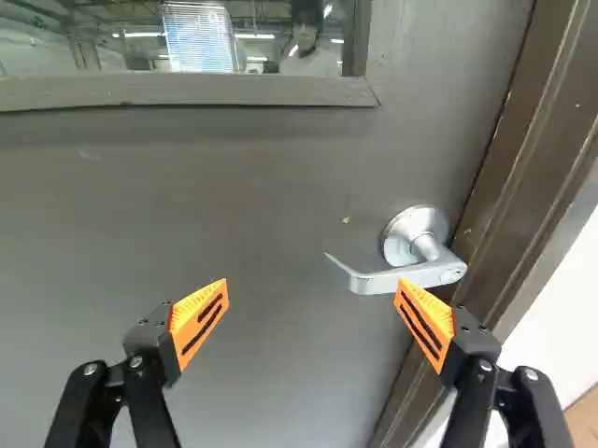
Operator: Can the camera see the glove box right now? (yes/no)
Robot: no
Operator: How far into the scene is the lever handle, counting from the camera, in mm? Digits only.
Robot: 215
